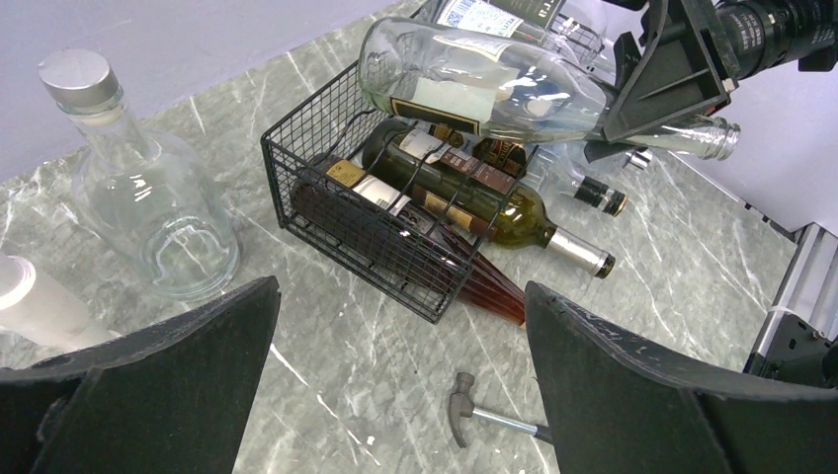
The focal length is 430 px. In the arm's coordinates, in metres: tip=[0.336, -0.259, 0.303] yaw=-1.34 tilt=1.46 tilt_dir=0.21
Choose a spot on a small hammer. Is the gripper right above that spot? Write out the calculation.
Small hammer: pixel (474, 410)
Spot straight below the gripper: (359, 426)
Error right in the image ≈ 0.107 m
Error up in the image ≈ 0.016 m
Image right, in the arm's axes = (cos(yaw), sin(yaw)) = (cos(-1.34), sin(-1.34)) = (0.229, -0.973)
Image up, in the arm's axes = (-sin(yaw), cos(yaw)) = (0.973, 0.229)
Move = error right × image right + error up × image up = 0.107 × (0.229, -0.973) + 0.016 × (0.973, 0.229) = (0.040, -0.100) m
Target = tip + move = (0.336, -0.259) + (0.040, -0.100) = (0.376, -0.359) m
Length of the move = √(0.040² + (-0.100)²) = 0.108 m
Lined up (within 0.02 m)? 0.108 ≥ 0.02, so no
